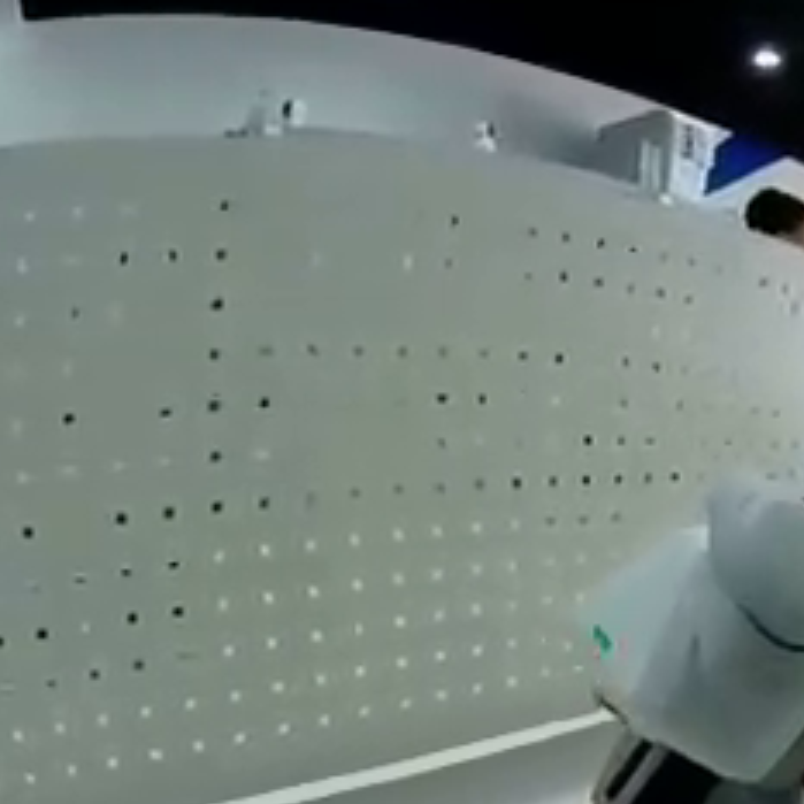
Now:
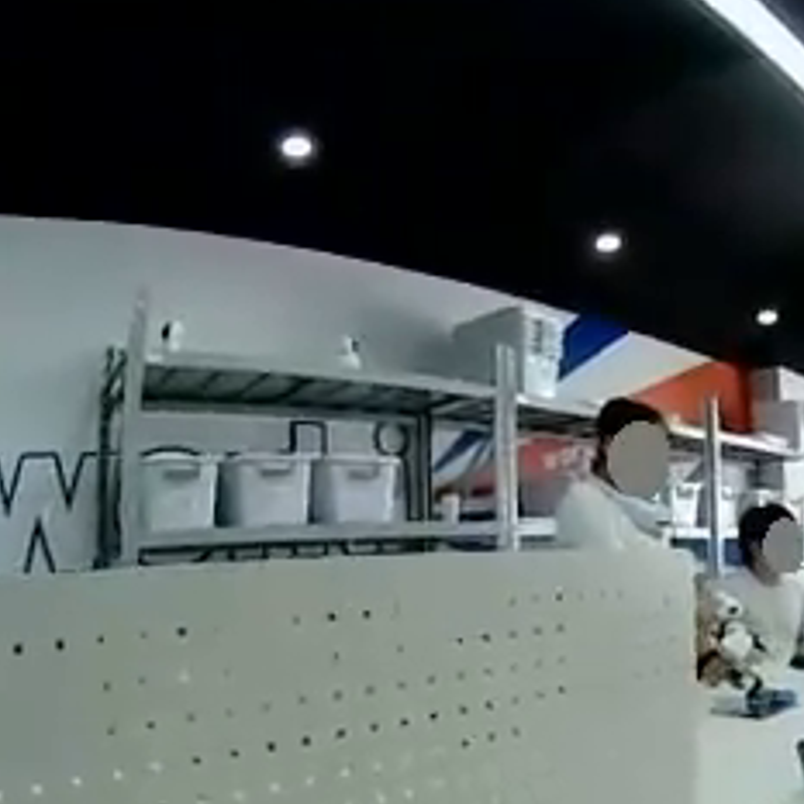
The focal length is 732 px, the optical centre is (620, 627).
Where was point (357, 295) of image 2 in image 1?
[497, 93]
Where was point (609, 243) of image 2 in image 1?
[769, 59]
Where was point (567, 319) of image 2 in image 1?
[721, 134]
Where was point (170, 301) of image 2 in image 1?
[294, 88]
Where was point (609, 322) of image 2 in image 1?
[764, 143]
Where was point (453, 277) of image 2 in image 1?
[602, 82]
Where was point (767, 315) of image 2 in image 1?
out of view
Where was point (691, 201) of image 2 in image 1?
out of view
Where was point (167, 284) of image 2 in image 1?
[292, 78]
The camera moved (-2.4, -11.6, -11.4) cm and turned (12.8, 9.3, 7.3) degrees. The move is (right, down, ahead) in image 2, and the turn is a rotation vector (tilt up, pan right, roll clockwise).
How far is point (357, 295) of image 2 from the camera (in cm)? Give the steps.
Match in image 1: (497, 93)
Lens distortion: too large to triangulate
Estimated depth ≈ 293.1 cm
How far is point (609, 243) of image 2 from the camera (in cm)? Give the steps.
Match in image 1: (769, 59)
Lens distortion: too large to triangulate
Estimated depth ≈ 355.9 cm
